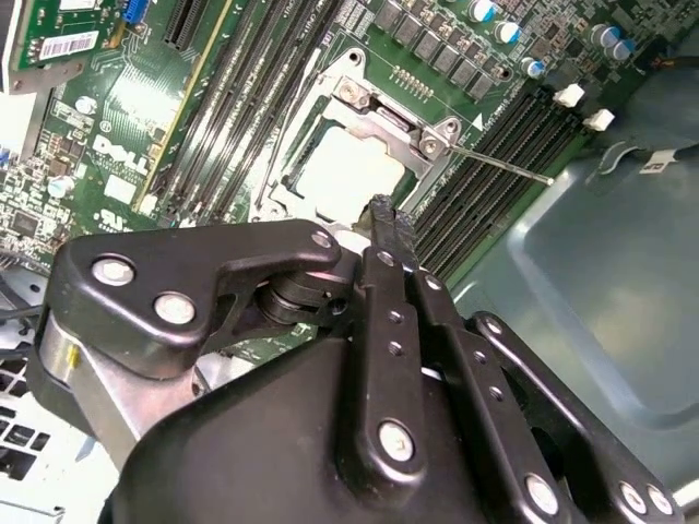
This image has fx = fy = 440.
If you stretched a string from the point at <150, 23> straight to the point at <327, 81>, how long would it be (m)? 0.077
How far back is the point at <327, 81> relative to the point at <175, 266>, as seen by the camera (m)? 0.115
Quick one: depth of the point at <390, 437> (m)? 0.063
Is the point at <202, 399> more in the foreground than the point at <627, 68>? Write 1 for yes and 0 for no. 1
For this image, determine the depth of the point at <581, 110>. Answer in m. 0.188
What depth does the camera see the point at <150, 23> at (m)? 0.180
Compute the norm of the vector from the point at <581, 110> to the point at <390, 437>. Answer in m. 0.183
